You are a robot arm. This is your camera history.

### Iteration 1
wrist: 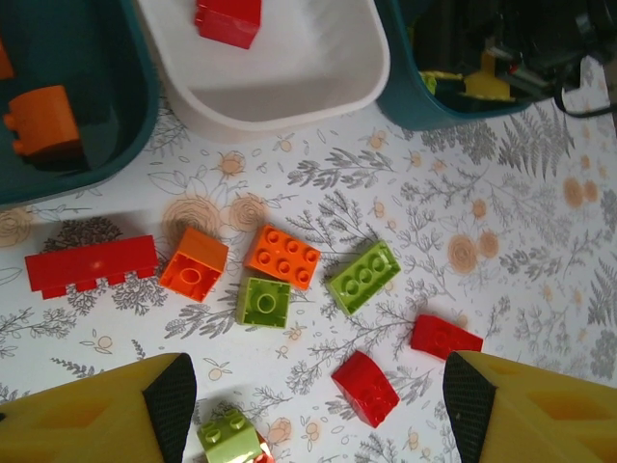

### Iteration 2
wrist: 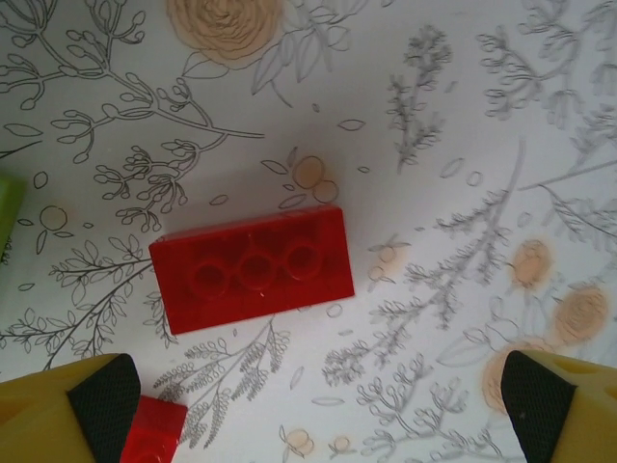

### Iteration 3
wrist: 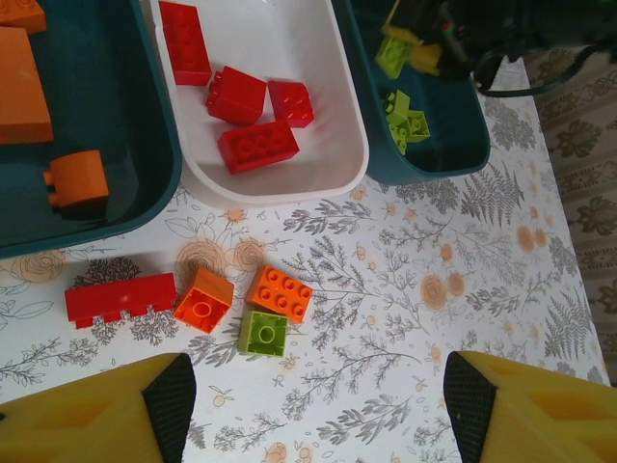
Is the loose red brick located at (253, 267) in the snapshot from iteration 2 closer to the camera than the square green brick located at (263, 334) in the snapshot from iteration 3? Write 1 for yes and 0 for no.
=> 1
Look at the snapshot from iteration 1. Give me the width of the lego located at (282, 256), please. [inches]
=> 1.3 inches
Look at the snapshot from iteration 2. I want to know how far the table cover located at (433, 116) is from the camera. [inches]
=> 5.8 inches
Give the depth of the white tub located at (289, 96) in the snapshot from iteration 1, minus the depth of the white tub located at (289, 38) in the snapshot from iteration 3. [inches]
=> -3.0 inches
